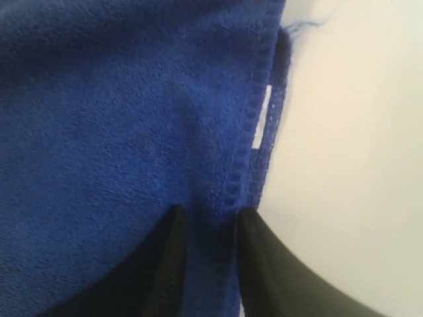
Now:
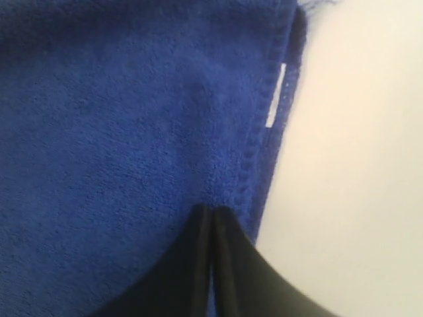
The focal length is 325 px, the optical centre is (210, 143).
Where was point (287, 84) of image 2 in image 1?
[273, 106]
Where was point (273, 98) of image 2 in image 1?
[259, 119]
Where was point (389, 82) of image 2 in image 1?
[375, 101]
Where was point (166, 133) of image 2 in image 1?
[156, 156]
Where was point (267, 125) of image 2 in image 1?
[254, 146]
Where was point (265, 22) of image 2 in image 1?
[251, 44]
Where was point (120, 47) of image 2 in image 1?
[108, 72]
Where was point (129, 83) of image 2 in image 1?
[118, 107]
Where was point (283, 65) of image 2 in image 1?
[269, 86]
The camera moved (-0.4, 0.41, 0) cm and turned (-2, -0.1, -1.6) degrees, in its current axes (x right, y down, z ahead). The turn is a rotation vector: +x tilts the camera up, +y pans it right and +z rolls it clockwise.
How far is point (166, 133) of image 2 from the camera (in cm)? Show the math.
Match in image 1: (156, 156)
Lens distortion: small
Without the rotation = (156, 156) rotated by (2, 0.1, 1.6) degrees = (156, 143)
Shift in x = 156 - 166 = -10 px
Pixels from centre = 156 - 210 = -54 px
Depth = (focal length * move right - pixels from centre * move ahead) / shift = (325 * (-0.4) - (-54) * 0) / (-10) = (-130 - 0) / (-10) = -130 / (-10) = 13.0 cm
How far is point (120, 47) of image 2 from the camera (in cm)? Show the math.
Match in image 1: (108, 72)
Lens distortion: small
Without the rotation = (108, 72) rotated by (2, 0.1, 1.6) degrees = (110, 57)
Shift in x = 110 - 120 = -10 px
Pixels from centre = 110 - 210 = -100 px
Depth = (focal length * move right - pixels from centre * move ahead) / shift = (325 * (-0.4) - (-100) * 0) / (-10) = (-130 - 0) / (-10) = -130 / (-10) = 13.0 cm
